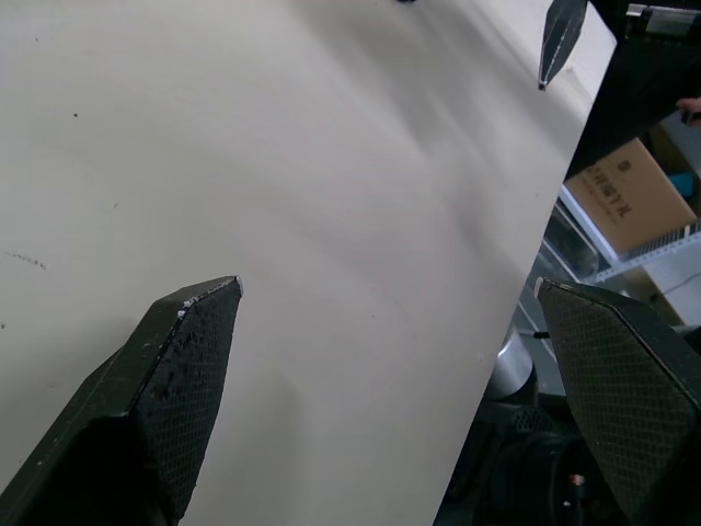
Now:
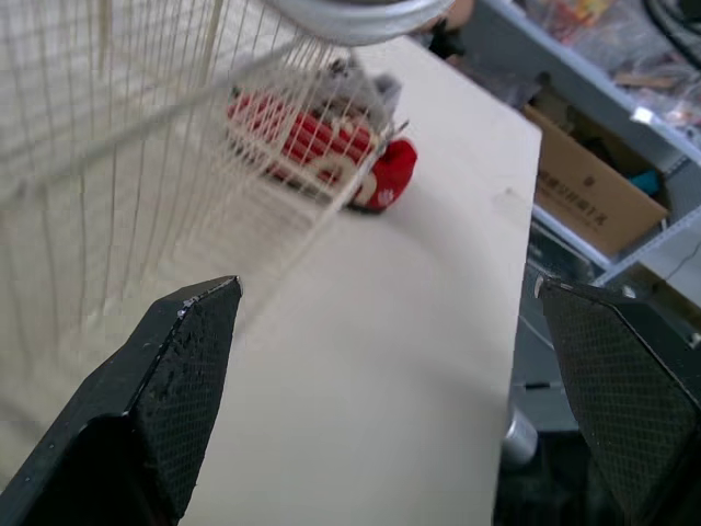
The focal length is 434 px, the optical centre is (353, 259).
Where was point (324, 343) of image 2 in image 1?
[277, 87]
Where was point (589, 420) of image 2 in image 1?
on the gripper
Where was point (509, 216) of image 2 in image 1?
[568, 95]
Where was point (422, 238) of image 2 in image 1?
[458, 55]
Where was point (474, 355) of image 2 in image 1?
[497, 209]
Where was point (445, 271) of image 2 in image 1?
[479, 102]
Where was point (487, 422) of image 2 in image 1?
[498, 294]
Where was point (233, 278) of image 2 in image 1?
on the gripper
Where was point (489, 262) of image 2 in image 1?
[536, 124]
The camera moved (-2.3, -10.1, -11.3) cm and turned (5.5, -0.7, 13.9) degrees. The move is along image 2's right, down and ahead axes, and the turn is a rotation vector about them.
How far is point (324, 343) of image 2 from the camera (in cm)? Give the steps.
Match in image 1: (277, 87)
Lens distortion: small
Without the rotation = (277, 87) rotated by (-5.5, 0.7, -13.9) degrees = (252, 155)
Disparity in y = 155 - 343 = -188 px
Pixels from centre = 155 - 259 = -104 px
Depth = (focal length * move down - pixels from centre * move ahead) / disparity = (434 * (-10.1) - (-104) * (-11.3)) / (-188) = (-4383.4 - 1175.2) / (-188) = -5558.6 / (-188) = 29.6 cm
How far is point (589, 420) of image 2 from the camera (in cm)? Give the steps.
Match in image 1: it moves with the camera, so can't triangulate
Depth by eye ≈ 8.2 cm
